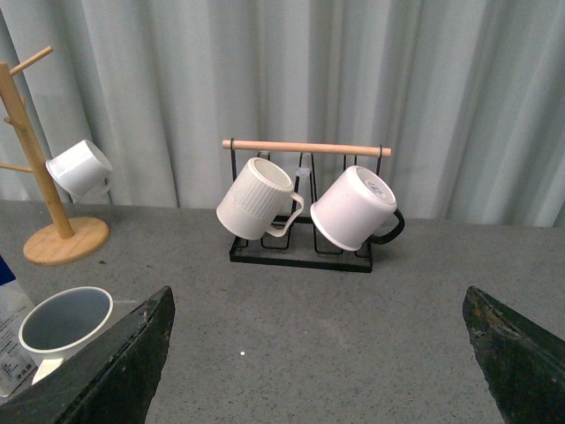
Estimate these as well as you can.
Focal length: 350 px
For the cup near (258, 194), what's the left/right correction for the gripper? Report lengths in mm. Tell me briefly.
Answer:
Looks like 43 millimeters to the left.
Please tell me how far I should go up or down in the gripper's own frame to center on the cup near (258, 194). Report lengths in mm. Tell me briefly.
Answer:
Go 144 millimeters down.
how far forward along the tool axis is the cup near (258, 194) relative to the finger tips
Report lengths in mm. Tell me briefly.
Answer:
Around 352 millimeters forward.
